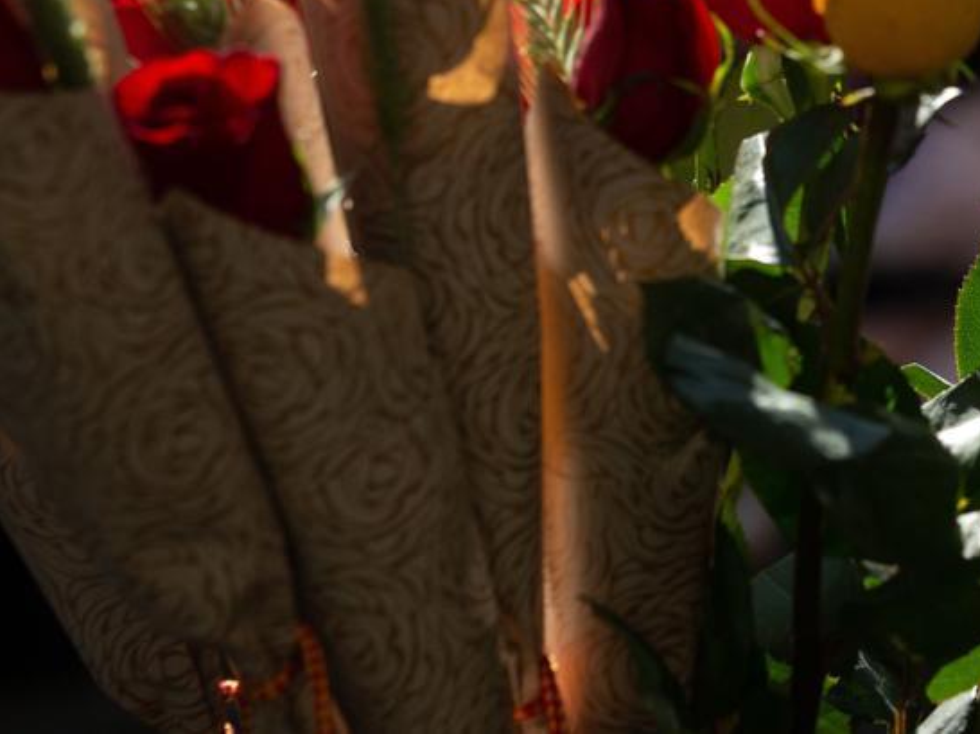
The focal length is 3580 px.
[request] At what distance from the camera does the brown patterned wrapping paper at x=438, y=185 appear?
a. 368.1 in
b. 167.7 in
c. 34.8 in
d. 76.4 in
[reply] c. 34.8 in
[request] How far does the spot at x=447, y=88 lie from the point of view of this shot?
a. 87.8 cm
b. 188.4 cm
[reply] a. 87.8 cm
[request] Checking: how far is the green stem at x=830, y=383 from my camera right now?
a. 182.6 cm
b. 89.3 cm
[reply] b. 89.3 cm
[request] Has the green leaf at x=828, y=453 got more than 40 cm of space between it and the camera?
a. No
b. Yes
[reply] b. Yes
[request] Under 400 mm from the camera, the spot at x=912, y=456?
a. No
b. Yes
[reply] a. No
